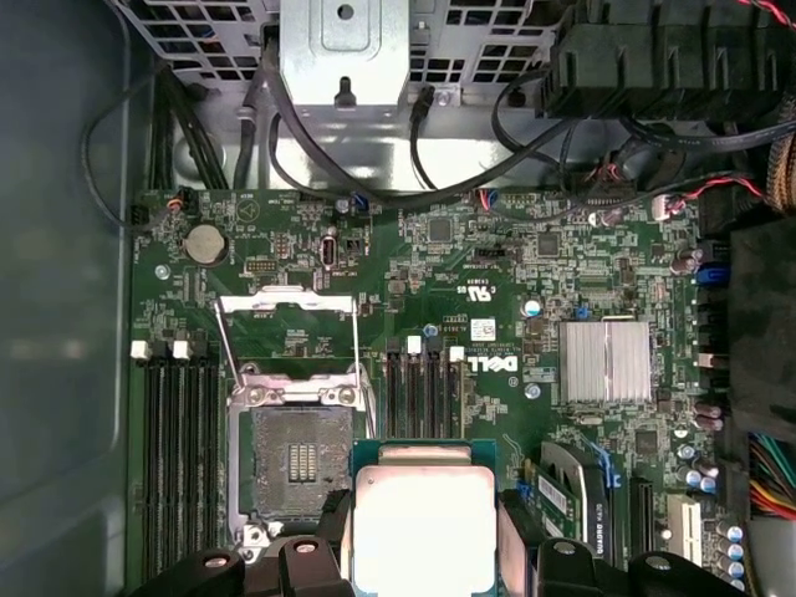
If an ultrasonic sensor beside the lens pinged both, which echo would return first: the open socket or the cpu? Answer: the cpu
Reading the photo as a north-up map, which of the heatsink or the open socket would you reach first when walking in from its southern edge? Answer: the open socket
If a depth image from this camera shows near things brighter, would the cpu appear brighter than the heatsink? Answer: yes
Which way could the open socket slide in the image and risk hitting the cpu, right or left? Answer: right
Listing them left to right as the camera sees them, which should I name first, the cpu or the open socket? Answer: the open socket
If this photo were rotated 180 degrees, which would then sit nearer the top edge, the heatsink or the open socket? Answer: the open socket
